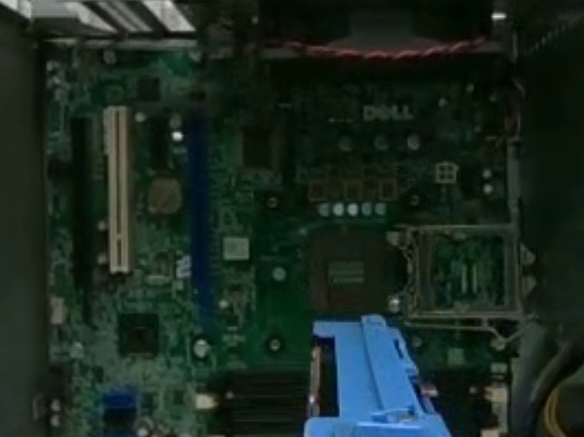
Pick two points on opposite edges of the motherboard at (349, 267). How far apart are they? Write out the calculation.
True size ≈ 24.7 cm
Endpoints: (49, 271), (525, 265)
Size in pixels = √((525 − 49)² + (271 − 265)²) = 476 px
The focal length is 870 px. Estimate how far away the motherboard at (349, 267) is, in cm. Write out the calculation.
Distance = focal length × true size / size in pixels = 870 × 24.7 / 476 = 45.1 cm
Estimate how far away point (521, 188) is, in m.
0.459
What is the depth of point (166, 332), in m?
0.458
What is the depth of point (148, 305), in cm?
45.8
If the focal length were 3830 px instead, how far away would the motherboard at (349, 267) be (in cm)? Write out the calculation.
Distance = focal length × true size / size in pixels = 3830 × 24.7 / 476 = 198.7 cm
